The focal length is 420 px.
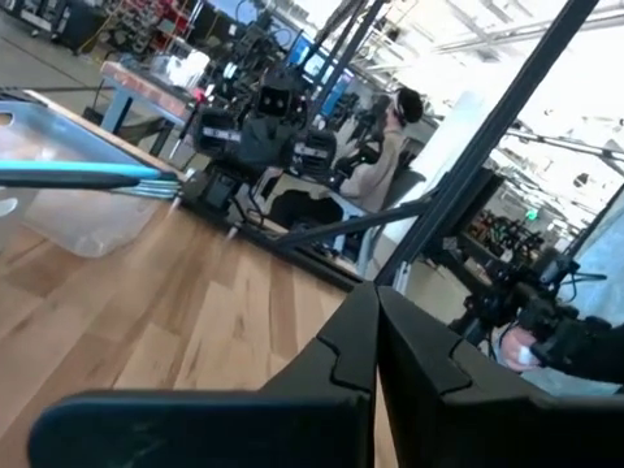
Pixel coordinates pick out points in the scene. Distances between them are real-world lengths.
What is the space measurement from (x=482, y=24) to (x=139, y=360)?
4719 millimetres

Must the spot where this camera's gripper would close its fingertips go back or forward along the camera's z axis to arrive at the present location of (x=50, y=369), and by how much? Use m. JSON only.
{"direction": "forward", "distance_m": 0.207}

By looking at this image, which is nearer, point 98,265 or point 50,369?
point 50,369

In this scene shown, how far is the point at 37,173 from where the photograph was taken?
36.0cm

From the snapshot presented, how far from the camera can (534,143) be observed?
12.387 feet

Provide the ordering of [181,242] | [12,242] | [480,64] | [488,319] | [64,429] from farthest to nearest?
[480,64] > [488,319] > [181,242] > [12,242] > [64,429]

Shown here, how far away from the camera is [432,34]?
4386 millimetres

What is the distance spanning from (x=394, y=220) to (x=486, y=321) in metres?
0.32

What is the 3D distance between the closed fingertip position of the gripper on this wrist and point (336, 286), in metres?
0.68

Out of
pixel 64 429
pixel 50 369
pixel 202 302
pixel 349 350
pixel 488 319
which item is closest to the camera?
pixel 64 429

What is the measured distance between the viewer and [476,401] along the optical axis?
0.05 metres

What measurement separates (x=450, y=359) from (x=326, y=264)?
74.3 cm

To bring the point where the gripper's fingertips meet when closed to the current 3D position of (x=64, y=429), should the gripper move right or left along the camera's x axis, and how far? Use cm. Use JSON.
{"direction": "left", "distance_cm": 3.7}

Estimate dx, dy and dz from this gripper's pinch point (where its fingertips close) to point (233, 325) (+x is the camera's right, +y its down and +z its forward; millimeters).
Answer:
(-107, 86, 385)

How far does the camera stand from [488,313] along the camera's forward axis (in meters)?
0.89

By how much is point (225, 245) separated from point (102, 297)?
0.900 ft

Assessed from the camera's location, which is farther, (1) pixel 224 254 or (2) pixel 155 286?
(1) pixel 224 254

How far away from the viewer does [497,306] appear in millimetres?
879

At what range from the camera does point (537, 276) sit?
84.2 cm

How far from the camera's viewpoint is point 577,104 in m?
3.78

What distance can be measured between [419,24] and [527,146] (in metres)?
1.75

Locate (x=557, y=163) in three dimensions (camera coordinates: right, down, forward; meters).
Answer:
(2.225, -0.644, 3.694)

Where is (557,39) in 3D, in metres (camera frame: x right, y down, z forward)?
(0.421, -0.334, 0.698)

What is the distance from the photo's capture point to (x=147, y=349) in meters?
0.39

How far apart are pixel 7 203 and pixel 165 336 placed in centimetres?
17.5

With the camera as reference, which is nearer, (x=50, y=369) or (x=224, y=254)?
(x=50, y=369)

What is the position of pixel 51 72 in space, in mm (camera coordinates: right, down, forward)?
(-2399, -1492, 3993)
